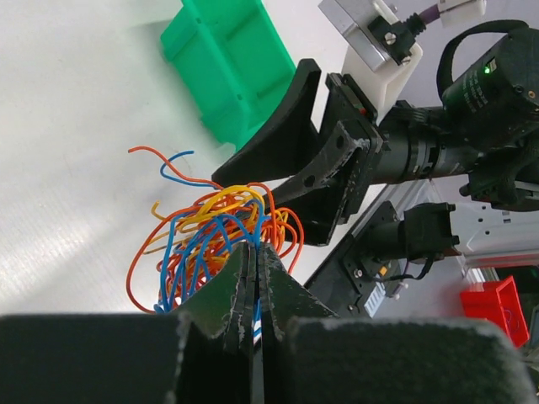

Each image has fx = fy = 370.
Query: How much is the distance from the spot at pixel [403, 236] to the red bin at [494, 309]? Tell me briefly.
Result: It comes to 14.6 inches.
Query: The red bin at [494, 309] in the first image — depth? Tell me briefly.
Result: The depth is 30.1 inches.
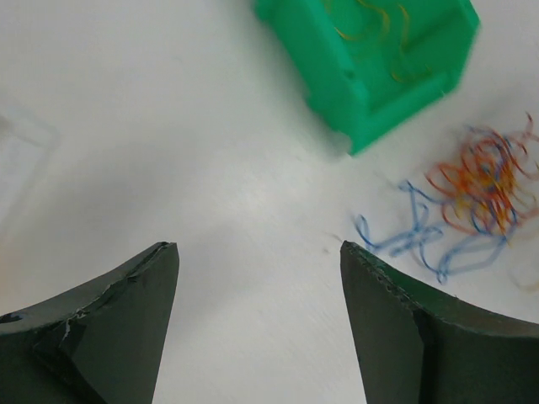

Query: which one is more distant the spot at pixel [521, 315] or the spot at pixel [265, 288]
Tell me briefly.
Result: It's the spot at pixel [521, 315].
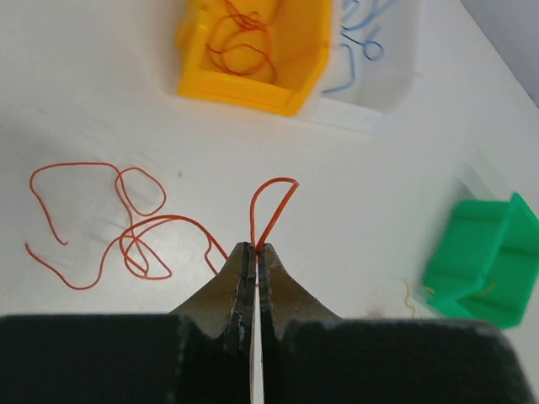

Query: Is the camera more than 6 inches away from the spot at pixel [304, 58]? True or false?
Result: true
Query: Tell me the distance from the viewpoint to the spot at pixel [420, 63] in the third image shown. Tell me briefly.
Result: The camera is 19.7 inches from the spot at pixel [420, 63] in the third image shown.
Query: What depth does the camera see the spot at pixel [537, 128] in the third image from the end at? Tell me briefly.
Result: That's 8.8 inches.
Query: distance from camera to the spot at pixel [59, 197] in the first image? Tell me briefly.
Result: I'd estimate 13.1 inches.
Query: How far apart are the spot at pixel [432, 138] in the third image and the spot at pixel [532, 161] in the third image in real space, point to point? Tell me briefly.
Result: I'd say 10.5 inches.
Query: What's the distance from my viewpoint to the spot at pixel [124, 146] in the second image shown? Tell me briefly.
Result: It's about 11.5 inches away.
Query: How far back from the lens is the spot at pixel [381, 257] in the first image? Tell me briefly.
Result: It's about 24.1 inches away.
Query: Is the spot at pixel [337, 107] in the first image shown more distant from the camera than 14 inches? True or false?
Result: false
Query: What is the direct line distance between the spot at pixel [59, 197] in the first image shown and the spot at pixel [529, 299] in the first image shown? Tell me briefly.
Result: approx 131.1 inches
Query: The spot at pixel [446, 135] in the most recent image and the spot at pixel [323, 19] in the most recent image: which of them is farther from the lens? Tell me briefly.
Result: The spot at pixel [446, 135] in the most recent image is deeper.
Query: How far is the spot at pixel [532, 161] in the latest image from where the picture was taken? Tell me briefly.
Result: Around 25.4 inches.
